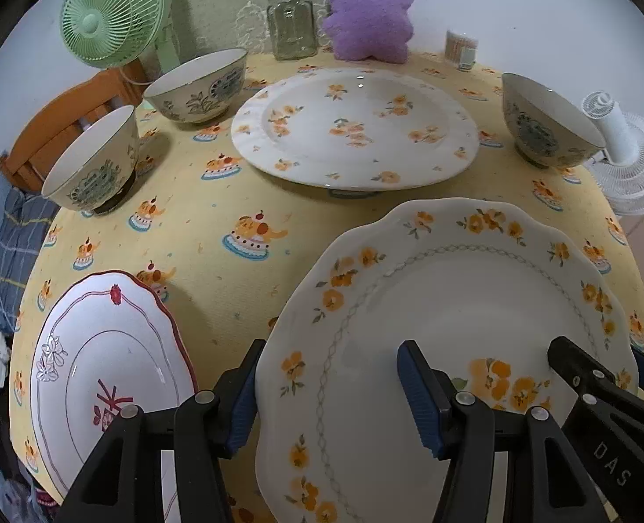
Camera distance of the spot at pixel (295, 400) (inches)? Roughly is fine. 4in
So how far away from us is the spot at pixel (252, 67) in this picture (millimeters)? 355mm
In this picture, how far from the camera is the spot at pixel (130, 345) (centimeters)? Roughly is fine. 13cm
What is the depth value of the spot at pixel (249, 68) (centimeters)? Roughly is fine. 35cm
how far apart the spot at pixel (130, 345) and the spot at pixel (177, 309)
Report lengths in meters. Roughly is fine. 0.04m
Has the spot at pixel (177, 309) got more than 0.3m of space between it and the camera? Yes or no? no
